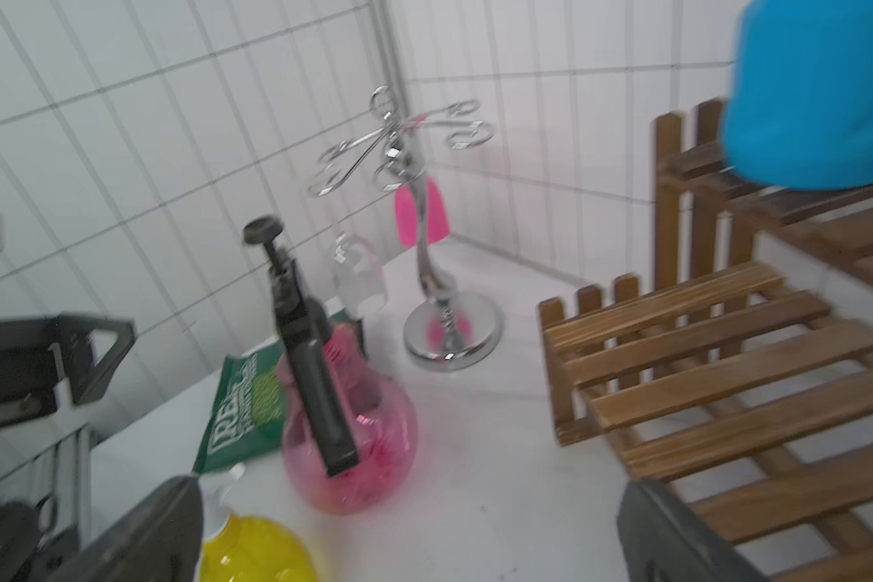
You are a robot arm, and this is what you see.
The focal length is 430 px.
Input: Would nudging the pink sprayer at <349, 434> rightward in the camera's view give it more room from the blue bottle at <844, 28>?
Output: No.
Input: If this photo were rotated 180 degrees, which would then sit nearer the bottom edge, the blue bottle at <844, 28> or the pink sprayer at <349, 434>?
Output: The blue bottle.
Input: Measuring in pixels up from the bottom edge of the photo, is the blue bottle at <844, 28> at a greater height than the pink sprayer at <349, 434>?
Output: Yes.
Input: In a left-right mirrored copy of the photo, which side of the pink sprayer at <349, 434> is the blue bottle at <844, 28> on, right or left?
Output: Left.
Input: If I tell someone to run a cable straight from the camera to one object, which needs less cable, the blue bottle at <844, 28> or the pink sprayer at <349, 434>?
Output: The blue bottle.
